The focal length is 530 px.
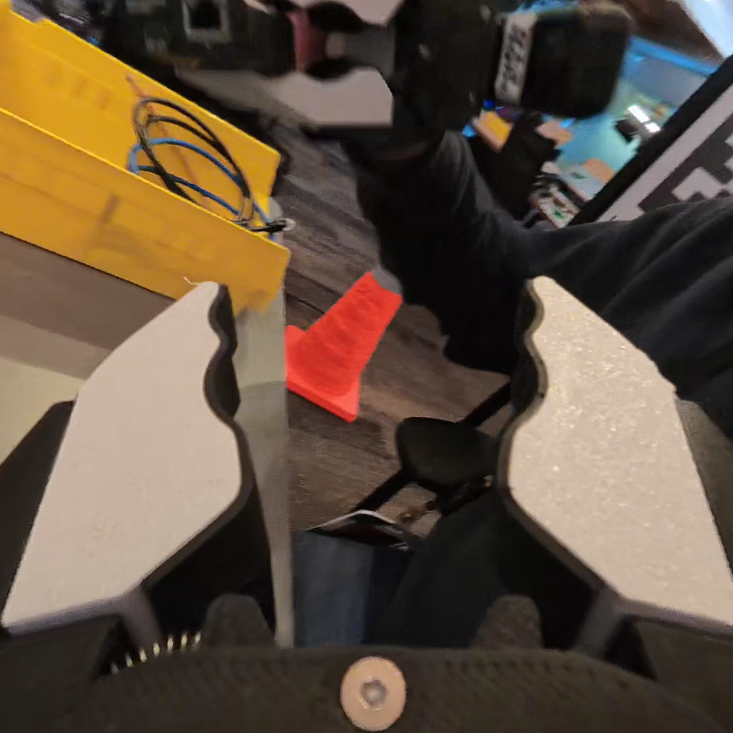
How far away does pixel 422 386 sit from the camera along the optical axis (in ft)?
7.193

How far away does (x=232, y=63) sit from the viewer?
0.646 ft

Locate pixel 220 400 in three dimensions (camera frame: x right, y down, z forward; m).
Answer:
(-0.026, 0.006, 0.096)

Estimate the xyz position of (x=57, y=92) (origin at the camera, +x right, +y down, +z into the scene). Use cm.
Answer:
(-30.2, -27.0, 50.7)

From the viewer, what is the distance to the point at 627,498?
7.2 cm

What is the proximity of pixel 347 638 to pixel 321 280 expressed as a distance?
1.998 metres

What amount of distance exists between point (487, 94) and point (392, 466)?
59.19 inches

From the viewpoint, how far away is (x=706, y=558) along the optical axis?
6.5cm

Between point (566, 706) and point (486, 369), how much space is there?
46.3cm

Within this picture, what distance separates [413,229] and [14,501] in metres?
0.359

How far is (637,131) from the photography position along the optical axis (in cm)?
314.3

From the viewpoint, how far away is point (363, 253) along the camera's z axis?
2796 millimetres

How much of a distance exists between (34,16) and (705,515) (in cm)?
326.5

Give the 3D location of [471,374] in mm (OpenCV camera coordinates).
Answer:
(509, 27, 2557)

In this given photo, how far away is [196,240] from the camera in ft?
1.417

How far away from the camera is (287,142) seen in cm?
326.7

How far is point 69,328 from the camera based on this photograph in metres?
0.392
